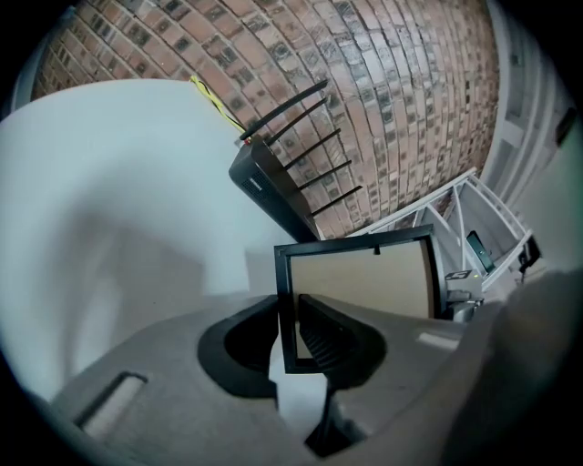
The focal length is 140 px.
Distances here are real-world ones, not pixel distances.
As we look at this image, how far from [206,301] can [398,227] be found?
123.4 cm

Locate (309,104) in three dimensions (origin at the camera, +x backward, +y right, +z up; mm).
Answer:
(-319, 54, 369)

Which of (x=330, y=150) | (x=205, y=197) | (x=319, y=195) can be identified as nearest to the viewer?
(x=205, y=197)

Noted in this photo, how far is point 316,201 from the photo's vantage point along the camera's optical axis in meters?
0.612

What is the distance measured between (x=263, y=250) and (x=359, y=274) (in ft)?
0.393

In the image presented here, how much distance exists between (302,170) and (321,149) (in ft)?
0.328

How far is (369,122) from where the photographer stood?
1.207ft

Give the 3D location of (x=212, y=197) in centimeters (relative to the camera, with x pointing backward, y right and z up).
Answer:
(-13.4, -8.4, 3.4)

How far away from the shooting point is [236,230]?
5.81 inches

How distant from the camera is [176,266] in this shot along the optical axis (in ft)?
0.245

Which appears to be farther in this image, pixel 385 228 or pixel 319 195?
pixel 385 228

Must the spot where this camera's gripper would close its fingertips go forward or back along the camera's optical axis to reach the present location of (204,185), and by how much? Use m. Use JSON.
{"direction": "forward", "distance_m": 0.020}

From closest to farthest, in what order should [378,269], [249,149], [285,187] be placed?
1. [378,269]
2. [249,149]
3. [285,187]

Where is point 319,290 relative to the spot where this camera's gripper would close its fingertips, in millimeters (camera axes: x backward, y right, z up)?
(12, 14, 7)

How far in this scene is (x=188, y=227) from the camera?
95 mm

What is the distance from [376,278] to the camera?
9.3 centimetres

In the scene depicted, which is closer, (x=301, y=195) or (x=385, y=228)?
(x=301, y=195)

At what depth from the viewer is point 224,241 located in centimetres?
12.5

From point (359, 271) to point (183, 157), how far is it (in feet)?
0.650

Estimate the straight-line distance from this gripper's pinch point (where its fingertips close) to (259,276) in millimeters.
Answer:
56

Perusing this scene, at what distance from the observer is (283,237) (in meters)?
0.255

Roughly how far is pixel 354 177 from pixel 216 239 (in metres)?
0.590

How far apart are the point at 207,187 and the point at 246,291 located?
0.382 ft

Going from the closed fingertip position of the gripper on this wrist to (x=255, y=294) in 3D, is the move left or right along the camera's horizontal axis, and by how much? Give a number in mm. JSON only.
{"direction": "left", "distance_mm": 43}

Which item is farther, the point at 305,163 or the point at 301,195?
the point at 305,163

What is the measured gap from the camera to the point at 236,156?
22.2 cm

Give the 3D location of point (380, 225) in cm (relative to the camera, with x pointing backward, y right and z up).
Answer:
(-73.1, 53.0, 2.5)
